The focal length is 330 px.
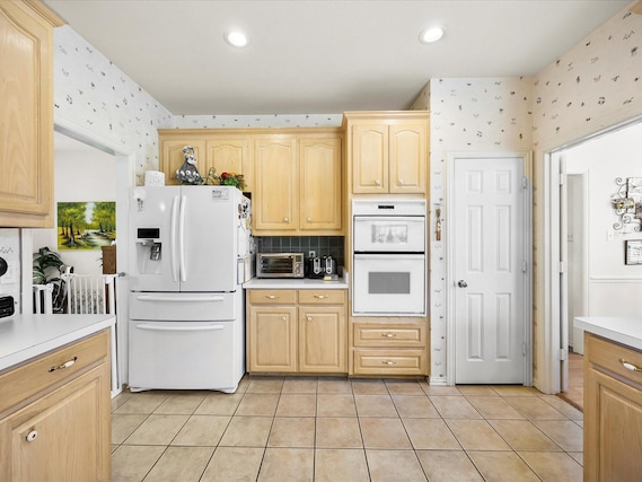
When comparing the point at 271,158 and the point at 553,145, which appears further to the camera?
the point at 271,158

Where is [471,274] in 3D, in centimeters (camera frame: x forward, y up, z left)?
(296, -30, -134)

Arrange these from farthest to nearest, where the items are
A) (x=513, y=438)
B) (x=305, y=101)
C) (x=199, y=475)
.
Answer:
(x=305, y=101) → (x=513, y=438) → (x=199, y=475)

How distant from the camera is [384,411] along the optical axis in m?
2.53

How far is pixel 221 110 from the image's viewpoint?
357 cm

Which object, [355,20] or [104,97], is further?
[104,97]

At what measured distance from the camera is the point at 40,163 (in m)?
1.51

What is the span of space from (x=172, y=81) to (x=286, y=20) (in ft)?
4.48

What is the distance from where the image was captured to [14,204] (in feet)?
4.52

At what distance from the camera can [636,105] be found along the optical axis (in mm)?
1970

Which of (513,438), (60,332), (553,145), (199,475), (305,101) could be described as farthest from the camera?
(305,101)

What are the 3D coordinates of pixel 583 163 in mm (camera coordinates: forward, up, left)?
(3648, 852, -2874)

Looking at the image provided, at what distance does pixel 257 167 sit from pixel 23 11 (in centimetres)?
211

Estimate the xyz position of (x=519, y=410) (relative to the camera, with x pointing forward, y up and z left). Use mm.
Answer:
(2547, -1296, -1519)

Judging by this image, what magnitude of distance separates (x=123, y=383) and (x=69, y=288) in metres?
1.20

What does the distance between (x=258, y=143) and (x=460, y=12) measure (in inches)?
81.9

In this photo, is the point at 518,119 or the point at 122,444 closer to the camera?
the point at 122,444

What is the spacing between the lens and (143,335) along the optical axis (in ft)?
9.15

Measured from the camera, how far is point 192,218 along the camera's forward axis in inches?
109

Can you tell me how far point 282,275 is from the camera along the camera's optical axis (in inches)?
137

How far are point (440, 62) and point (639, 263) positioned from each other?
316cm

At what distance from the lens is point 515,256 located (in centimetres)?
294

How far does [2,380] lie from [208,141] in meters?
2.81
